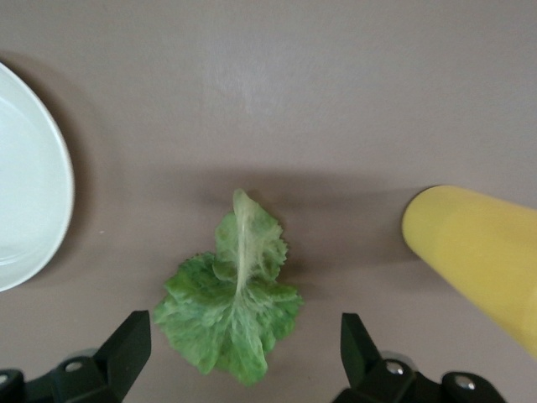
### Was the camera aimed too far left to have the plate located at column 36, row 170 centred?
no

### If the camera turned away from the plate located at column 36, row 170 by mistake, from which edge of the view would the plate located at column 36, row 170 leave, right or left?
left

